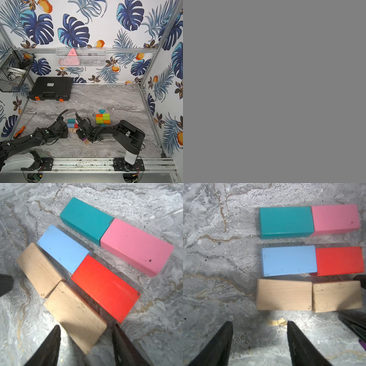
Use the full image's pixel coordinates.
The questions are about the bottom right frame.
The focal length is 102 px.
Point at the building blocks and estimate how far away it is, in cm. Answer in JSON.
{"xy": [338, 260], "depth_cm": 11.7}
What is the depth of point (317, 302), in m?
0.111
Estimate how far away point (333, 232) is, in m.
0.125
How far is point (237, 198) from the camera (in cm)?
12.2
